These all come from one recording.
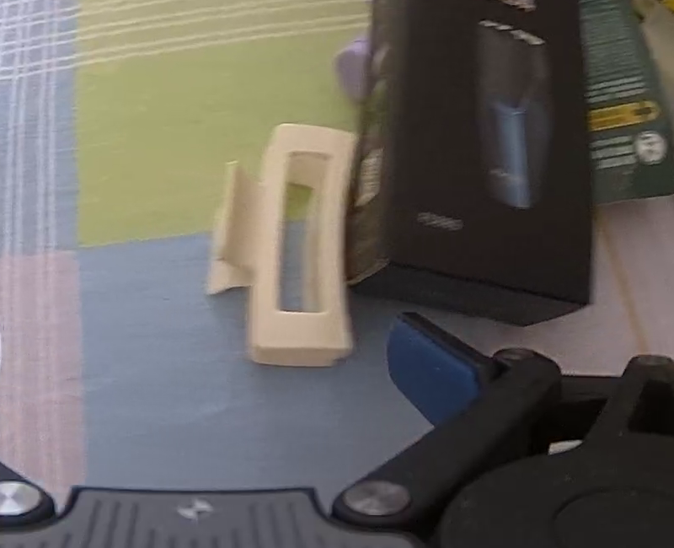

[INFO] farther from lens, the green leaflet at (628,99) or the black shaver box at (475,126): green leaflet
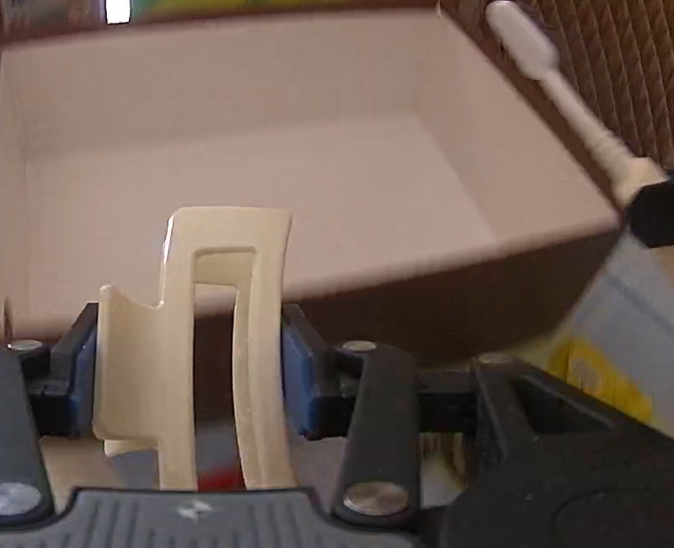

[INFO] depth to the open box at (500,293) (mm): 334
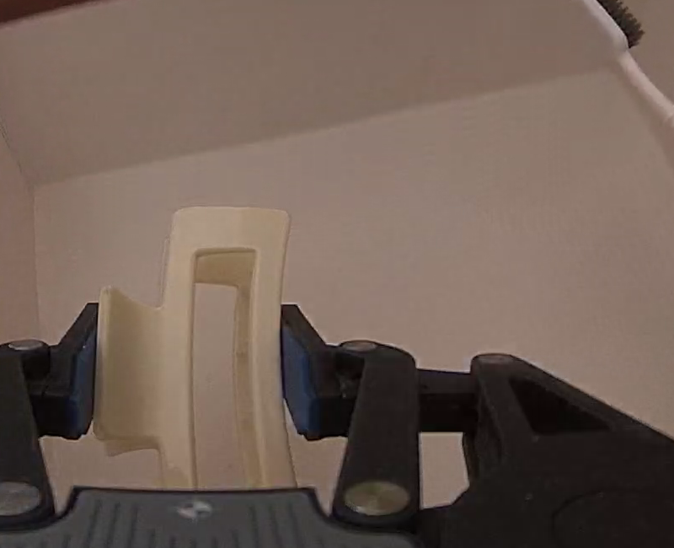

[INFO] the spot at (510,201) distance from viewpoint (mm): 302
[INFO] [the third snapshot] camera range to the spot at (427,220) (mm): 294
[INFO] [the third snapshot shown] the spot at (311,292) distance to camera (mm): 274
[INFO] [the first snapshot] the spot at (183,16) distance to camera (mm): 284
